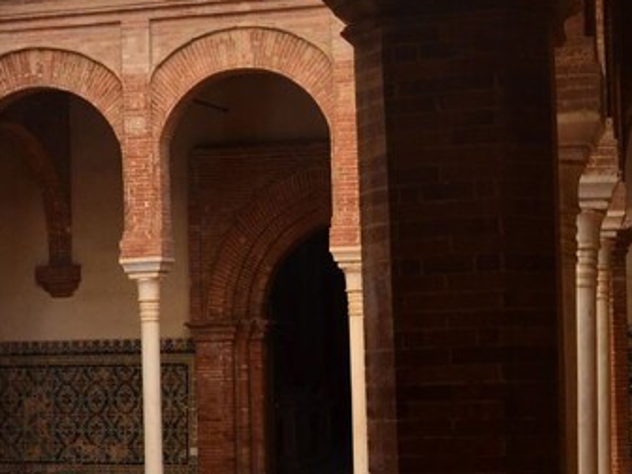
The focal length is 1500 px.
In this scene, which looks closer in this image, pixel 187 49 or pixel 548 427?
pixel 548 427

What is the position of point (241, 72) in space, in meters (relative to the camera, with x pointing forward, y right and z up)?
(16.45, -0.81, 1.77)

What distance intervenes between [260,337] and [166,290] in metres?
1.44

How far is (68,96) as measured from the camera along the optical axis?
19.9 meters

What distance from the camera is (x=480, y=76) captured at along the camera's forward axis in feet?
14.3

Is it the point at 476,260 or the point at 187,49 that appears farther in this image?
the point at 187,49

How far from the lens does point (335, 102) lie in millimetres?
15595

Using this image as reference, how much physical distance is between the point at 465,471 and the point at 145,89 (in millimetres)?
12439

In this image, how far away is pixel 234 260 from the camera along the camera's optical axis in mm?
18935

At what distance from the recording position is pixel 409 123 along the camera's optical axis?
4389mm

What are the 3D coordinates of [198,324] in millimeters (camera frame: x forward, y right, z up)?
(18900, -1484, -1106)

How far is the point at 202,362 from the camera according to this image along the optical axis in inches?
742

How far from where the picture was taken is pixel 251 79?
1918 centimetres

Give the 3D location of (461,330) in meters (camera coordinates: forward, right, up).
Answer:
(4.29, 0.42, -0.27)

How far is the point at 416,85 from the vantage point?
4405 millimetres

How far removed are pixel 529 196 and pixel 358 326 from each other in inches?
427

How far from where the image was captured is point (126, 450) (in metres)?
19.4

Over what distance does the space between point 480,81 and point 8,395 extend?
654 inches

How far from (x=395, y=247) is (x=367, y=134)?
37 cm

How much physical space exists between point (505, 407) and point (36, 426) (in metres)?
16.4
